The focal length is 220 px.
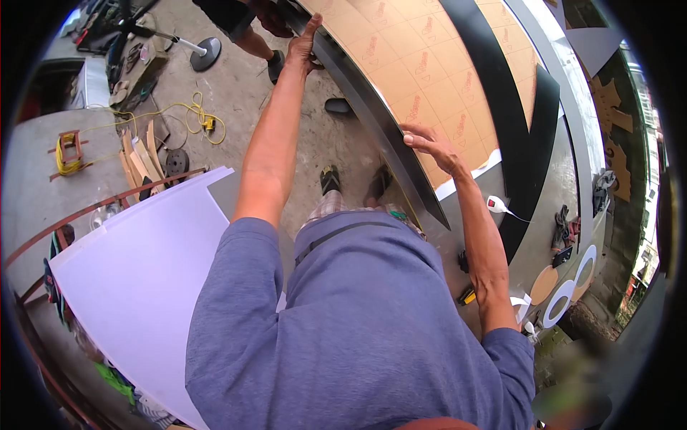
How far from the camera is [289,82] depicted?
1.058 ft

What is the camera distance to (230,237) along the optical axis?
21.6 centimetres

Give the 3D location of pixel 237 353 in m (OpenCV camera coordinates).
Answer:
(-0.080, 0.105, 0.139)

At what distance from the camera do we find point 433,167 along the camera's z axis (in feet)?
1.745

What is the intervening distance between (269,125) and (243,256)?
0.203 metres

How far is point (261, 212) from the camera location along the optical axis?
0.793 ft

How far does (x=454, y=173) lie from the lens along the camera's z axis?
37.2 cm

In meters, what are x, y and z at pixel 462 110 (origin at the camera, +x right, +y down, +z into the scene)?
(0.336, -0.301, 0.468)

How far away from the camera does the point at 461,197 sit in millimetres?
381

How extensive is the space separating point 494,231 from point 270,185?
1.245 feet

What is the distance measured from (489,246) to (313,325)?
1.069ft

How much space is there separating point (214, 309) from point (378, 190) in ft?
3.905

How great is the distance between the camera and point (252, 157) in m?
0.281

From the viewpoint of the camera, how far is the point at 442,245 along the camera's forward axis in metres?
0.607

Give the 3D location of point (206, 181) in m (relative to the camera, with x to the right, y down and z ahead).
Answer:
(-0.693, -0.213, 0.998)

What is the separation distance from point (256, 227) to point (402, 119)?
44.6 centimetres

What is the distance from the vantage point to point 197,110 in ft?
3.615
